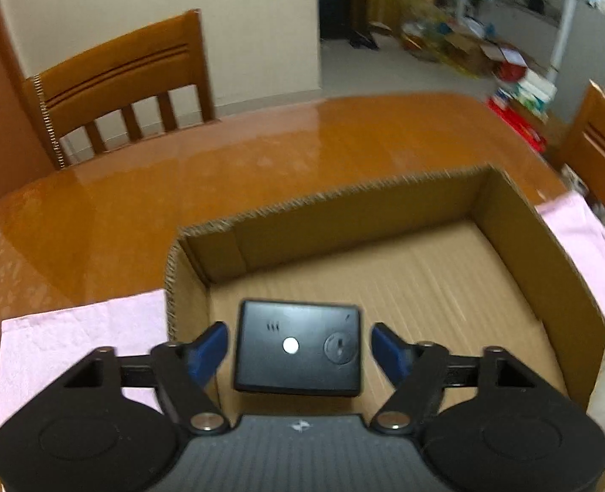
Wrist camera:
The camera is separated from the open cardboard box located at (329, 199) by 20.4cm.
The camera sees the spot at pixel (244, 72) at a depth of 167.2cm.
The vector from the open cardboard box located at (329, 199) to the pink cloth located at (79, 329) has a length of 23.4cm.
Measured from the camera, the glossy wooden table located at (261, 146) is 35.7cm away.
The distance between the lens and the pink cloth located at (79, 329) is 21.8cm.
